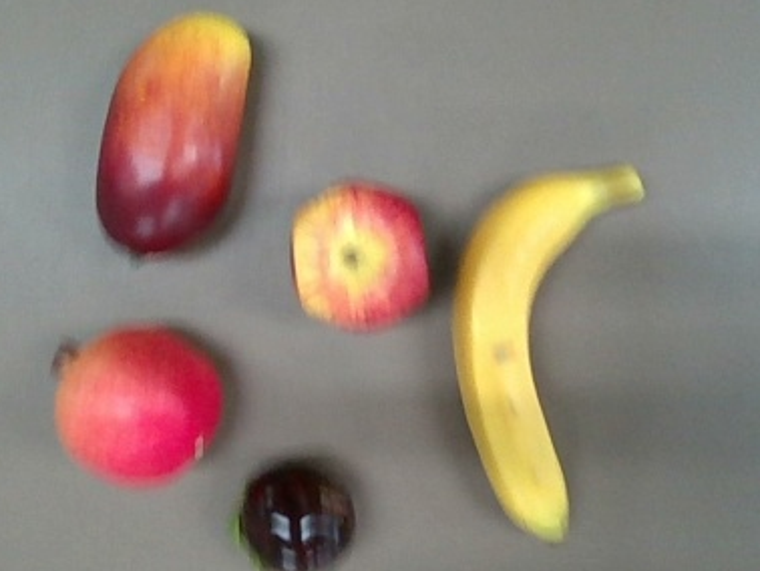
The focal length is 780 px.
Q1. Which of the apple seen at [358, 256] or the banana would a right-to-left scan of the image pass over first?
A1. The banana

Q2. If the picture were gradually cropped from its left side, which of the banana or the apple would survive longer?
A2. The banana

